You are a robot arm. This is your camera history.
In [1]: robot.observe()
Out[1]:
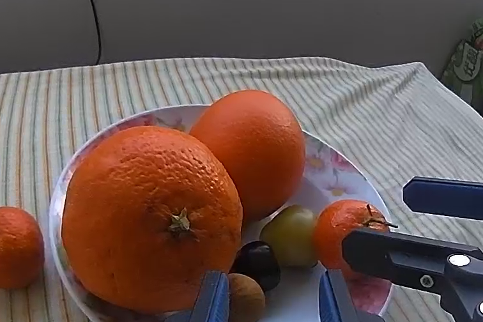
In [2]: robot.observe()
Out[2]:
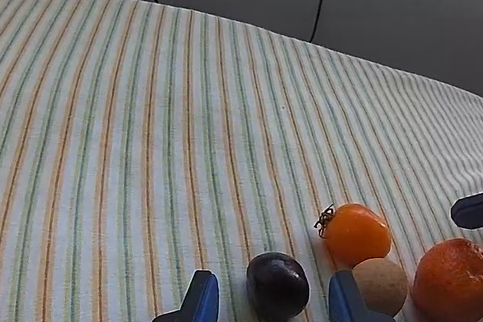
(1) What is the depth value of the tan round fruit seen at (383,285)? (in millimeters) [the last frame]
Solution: About 133 millimeters.
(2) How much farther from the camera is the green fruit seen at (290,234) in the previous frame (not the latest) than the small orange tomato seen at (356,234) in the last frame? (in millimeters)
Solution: 40 millimeters.
